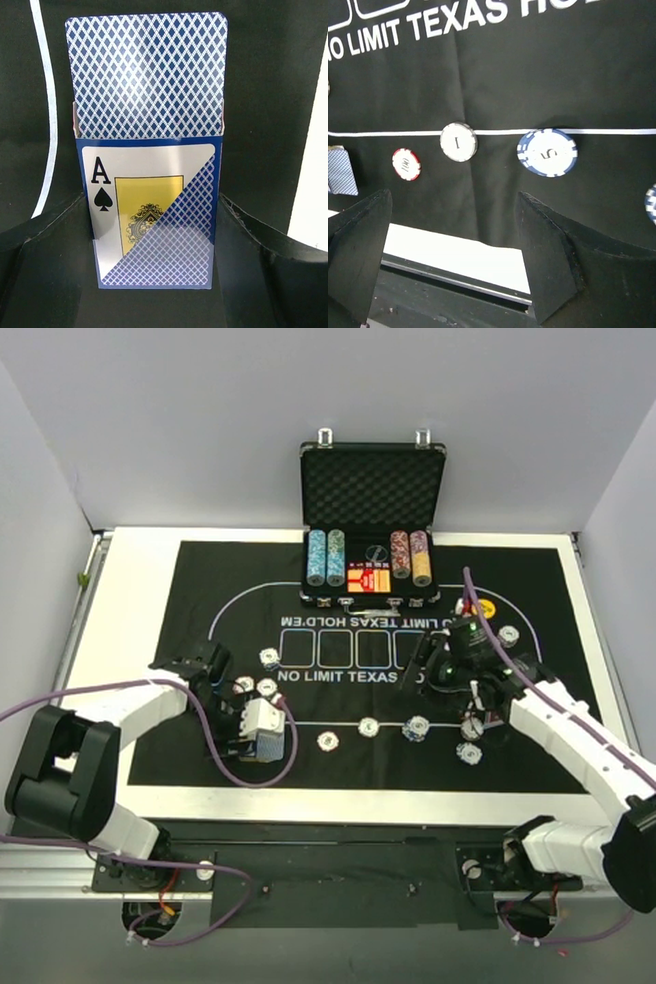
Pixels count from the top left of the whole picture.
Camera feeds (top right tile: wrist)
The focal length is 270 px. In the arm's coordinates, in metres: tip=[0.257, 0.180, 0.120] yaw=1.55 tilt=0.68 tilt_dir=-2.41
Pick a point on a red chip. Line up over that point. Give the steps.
Red chip: at (406, 164)
Where the gripper would land: (518, 139)
Gap right in the picture ≈ -0.130 m
Gap up in the picture ≈ -0.051 m
Picture right, in the arm's axes = (cos(yaw), sin(yaw)) = (cos(1.55), sin(1.55)) = (0.021, 1.000)
Picture up, in the arm's axes = (-sin(yaw), cos(yaw)) = (-1.000, 0.021)
Move = gap right × picture right + gap up × picture up = -0.130 × (0.021, 1.000) + (-0.051) × (-1.000, 0.021) = (0.048, -0.131) m
New position = tip + move = (0.257, 0.180) + (0.048, -0.131) = (0.305, 0.049) m
Distance to move = √(0.048² + (-0.131)²) = 0.140 m
Lined up to begin with (within 0.02 m)? 0.140 ≥ 0.02, so no
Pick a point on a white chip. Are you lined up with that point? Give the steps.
White chip: at (458, 141)
Where the gripper would land: (518, 139)
Gap right in the picture ≈ -0.059 m
Gap up in the picture ≈ -0.010 m
Picture right, in the arm's axes = (cos(yaw), sin(yaw)) = (cos(1.55), sin(1.55)) = (0.021, 1.000)
Picture up, in the arm's axes = (-sin(yaw), cos(yaw)) = (-1.000, 0.021)
Move = gap right × picture right + gap up × picture up = -0.059 × (0.021, 1.000) + (-0.010) × (-1.000, 0.021) = (0.009, -0.059) m
New position = tip + move = (0.257, 0.180) + (0.009, -0.059) = (0.266, 0.121) m
Distance to move = √(0.009² + (-0.059)²) = 0.060 m
Lined up (within 0.02 m)? 0.060 ≥ 0.02, so no
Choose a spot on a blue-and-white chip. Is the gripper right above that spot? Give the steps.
Blue-and-white chip: at (547, 152)
Where the gripper would land: (518, 139)
Gap right in the picture ≈ 0.030 m
Gap up in the picture ≈ 0.000 m
Picture right, in the arm's axes = (cos(yaw), sin(yaw)) = (cos(1.55), sin(1.55)) = (0.021, 1.000)
Picture up, in the arm's axes = (-sin(yaw), cos(yaw)) = (-1.000, 0.021)
Move = gap right × picture right + gap up × picture up = 0.030 × (0.021, 1.000) + 0.000 × (-1.000, 0.021) = (0.001, 0.030) m
New position = tip + move = (0.257, 0.180) + (0.001, 0.030) = (0.258, 0.210) m
Distance to move = √(0.001² + 0.030²) = 0.030 m
Lined up (within 0.02 m)? 0.030 ≥ 0.02, so no
